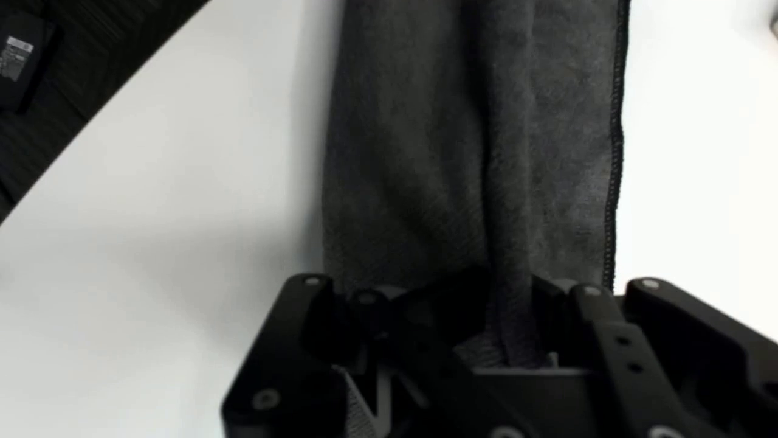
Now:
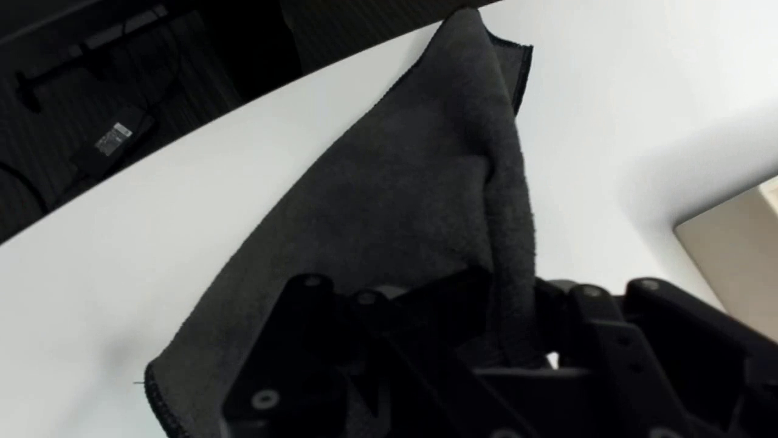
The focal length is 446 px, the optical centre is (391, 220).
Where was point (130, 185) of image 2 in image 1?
[146, 100]
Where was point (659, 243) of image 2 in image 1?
[755, 47]
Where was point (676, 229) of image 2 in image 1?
[772, 27]
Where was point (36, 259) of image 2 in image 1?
[68, 213]
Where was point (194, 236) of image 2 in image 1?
[249, 145]
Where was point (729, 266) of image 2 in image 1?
out of view
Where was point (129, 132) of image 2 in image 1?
[29, 47]
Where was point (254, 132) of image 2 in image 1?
out of view
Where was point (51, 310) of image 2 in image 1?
[115, 265]
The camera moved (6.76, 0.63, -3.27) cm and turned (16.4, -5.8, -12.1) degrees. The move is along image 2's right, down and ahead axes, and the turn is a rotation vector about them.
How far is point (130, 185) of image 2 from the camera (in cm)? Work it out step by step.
Match in image 1: (146, 100)
Lens distortion: small
Without the rotation = (146, 100) rotated by (-16.4, 5.8, 12.1) degrees = (226, 193)
Disparity in x = 226 - 130 = 96 px
Pixels from centre = 226 - 391 = -165 px
Depth = (focal length × move right - pixels from centre × move ahead) / disparity = (446 × 6.76 - (-165) × (-3.27)) / 96 = (3014.96 - 539.55) / 96 = 2475.41 / 96 = 25.8 cm
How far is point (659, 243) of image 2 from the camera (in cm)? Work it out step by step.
Match in image 1: (755, 47)
Lens distortion: small
Without the rotation = (755, 47) rotated by (-16.4, 5.8, 12.1) degrees = (835, 259)
Disparity in x = 835 - 659 = 176 px
Pixels from centre = 835 - 391 = 444 px
Depth = (focal length × move right - pixels from centre × move ahead) / disparity = (446 × 6.76 - 444 × (-3.27)) / 176 = (3014.96 - (-1451.88)) / 176 = 4466.84 / 176 = 25.4 cm
